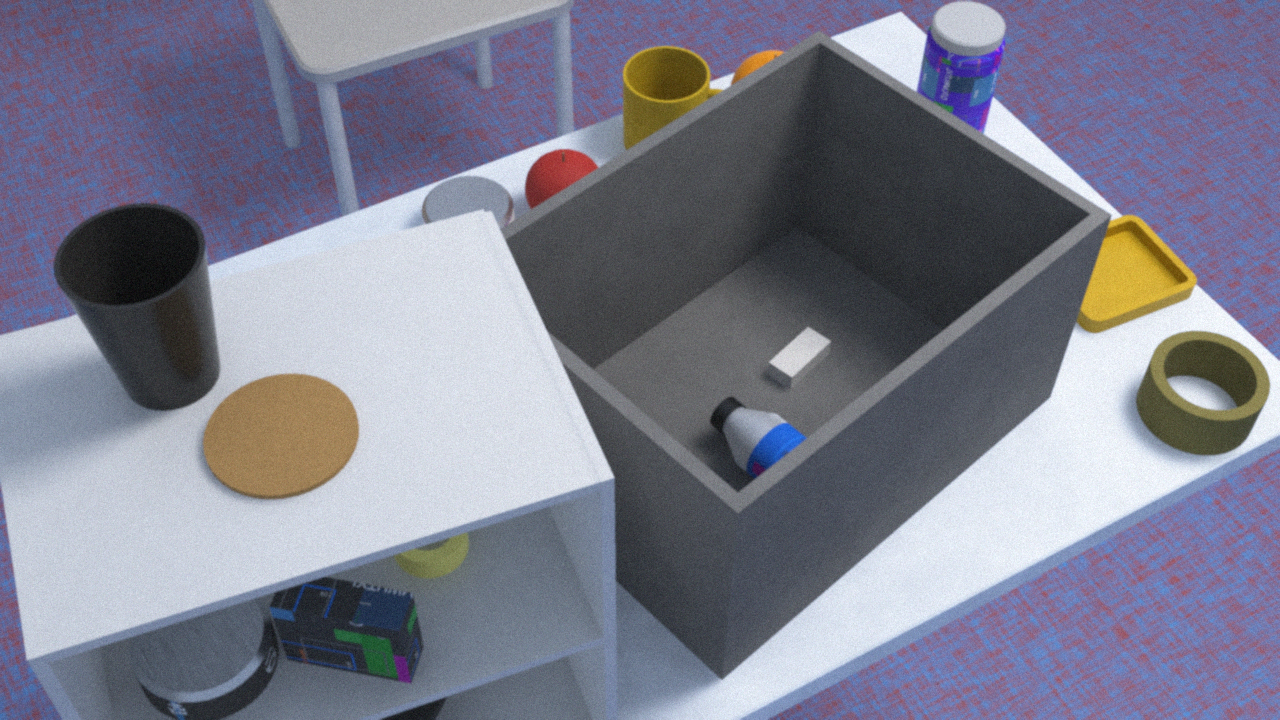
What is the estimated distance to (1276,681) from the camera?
2107mm

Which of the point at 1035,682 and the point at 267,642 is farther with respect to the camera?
the point at 1035,682

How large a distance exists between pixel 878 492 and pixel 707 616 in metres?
0.162

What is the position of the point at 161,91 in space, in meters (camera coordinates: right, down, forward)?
(-0.903, -0.507, 2.893)

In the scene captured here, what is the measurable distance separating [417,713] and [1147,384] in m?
0.659

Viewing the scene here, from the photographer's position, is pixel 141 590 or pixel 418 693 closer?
pixel 141 590

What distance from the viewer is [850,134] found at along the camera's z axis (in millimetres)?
1319

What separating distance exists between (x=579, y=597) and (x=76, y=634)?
12.77 inches

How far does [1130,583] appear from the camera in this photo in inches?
86.90

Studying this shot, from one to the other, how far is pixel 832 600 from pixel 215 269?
64.5 centimetres

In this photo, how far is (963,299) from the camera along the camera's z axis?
4.340ft

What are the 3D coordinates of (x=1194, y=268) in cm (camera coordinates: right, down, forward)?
(94.4, -15.6, 261.1)

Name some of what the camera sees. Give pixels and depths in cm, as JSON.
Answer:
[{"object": "block", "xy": [799, 358], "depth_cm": 132.4}]

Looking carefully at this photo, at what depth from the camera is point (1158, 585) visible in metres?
2.205

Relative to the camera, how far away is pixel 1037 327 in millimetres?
1186

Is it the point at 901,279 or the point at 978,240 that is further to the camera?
the point at 901,279

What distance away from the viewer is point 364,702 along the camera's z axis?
3.081ft

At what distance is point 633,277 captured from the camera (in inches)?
50.93
